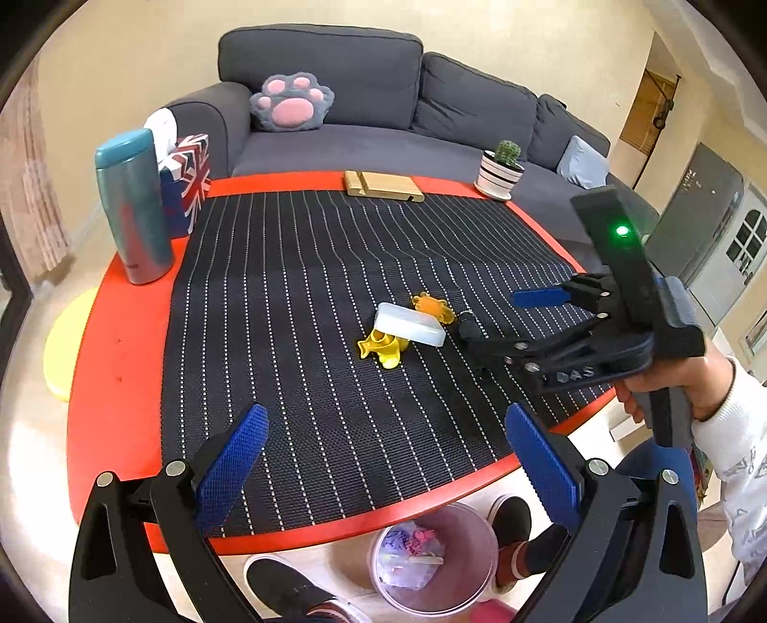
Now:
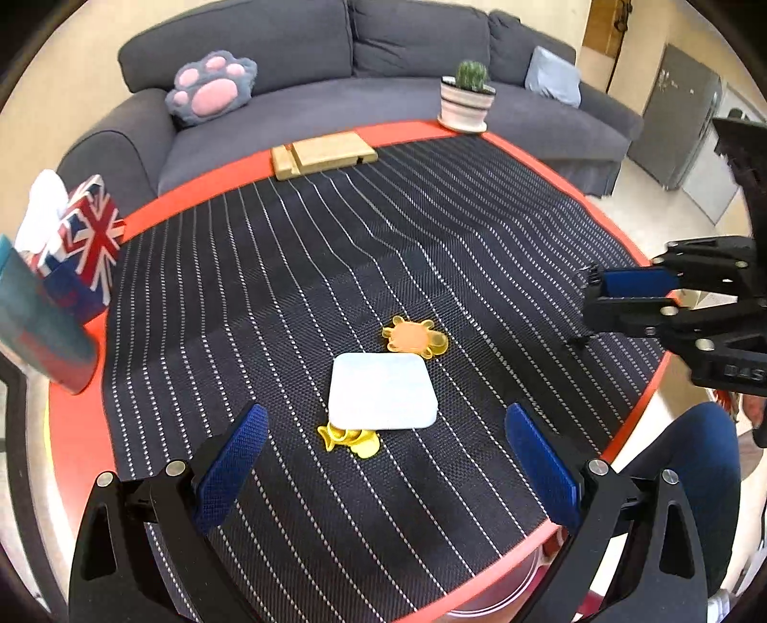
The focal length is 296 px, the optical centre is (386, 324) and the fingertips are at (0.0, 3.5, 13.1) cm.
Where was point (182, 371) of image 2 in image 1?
[259, 288]
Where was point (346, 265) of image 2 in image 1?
[394, 257]
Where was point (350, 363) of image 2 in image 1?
[390, 306]
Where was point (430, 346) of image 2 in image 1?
[443, 314]
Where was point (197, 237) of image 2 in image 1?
[280, 212]
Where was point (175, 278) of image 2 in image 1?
[259, 233]
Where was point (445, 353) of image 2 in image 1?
[451, 323]
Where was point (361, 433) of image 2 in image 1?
[393, 340]
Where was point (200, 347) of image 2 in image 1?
[279, 277]
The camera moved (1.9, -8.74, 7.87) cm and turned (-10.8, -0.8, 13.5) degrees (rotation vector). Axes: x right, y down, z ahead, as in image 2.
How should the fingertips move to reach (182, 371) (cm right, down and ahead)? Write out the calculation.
Same point in image 1: (259, 288)
Lens distortion: too large to triangulate
Estimated depth ~ 17.3 cm
Right of the camera ~ -14.6 cm
Down from the camera ~ 3.4 cm
Offset = (right, down, depth) - fingertips = (-14.6, 3.4, 17.3) - (0.0, 3.5, 13.1) = (-14.6, -0.1, 4.2) cm
Between the fingers? no
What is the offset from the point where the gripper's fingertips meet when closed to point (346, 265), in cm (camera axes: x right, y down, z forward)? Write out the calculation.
Same point in image 1: (394, 257)
Lens distortion: small
Corrected for the turn = (394, 257) rotated by (10.8, 0.8, -13.5) degrees = (375, 195)
Disparity in y = 195 - 265 = -70 px
Pixels from centre = 195 - 324 = -129 px
Depth = (focal length * move down - pixels from centre * move ahead) / disparity = (296 * (-8.74) - (-129) * 7.87) / (-70) = (-2587.04 - (-1015.23)) / (-70) = -1571.81 / (-70) = 22.5 cm
Right of the camera ~ -3.1 cm
Down from the camera ~ -4.6 cm
Offset = (right, down, depth) - fingertips = (-3.1, -4.6, 22.5) - (0.0, 3.5, 13.1) = (-3.1, -8.1, 9.4) cm
Between the fingers? no
